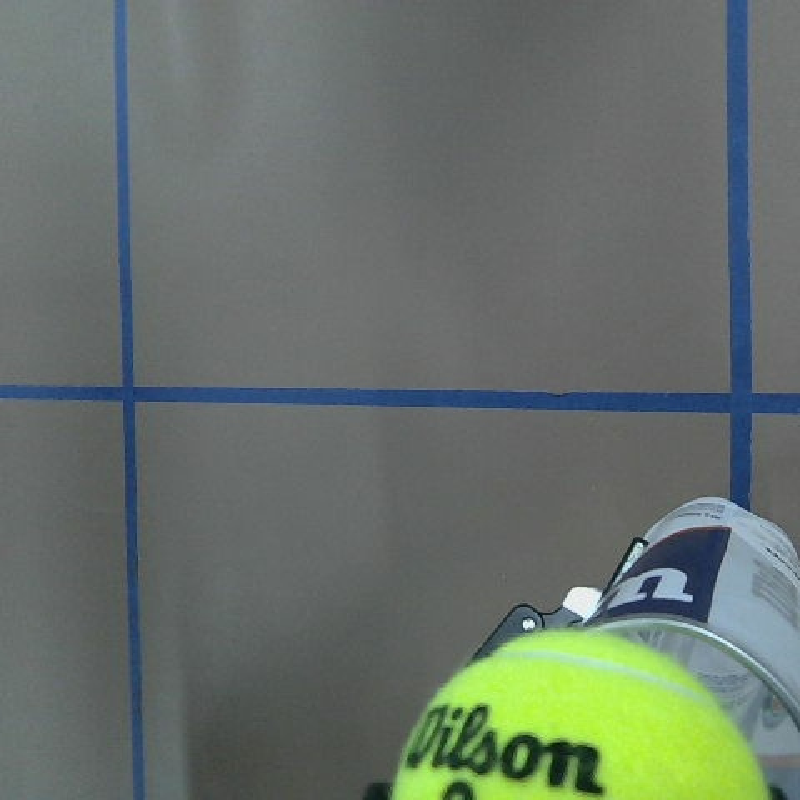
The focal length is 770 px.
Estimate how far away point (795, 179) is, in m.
0.369
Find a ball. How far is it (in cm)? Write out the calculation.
Location: (567, 715)
Edge pixels: (424, 714), (724, 714)
Apparent span = 724 − 424 = 300 px
True span ≈ 4.7 cm
Depth = focal length × true span ÷ apparent span = 770 × 4.7 ÷ 300 = 12.1 cm
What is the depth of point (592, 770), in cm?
10.6
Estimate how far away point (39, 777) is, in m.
0.566
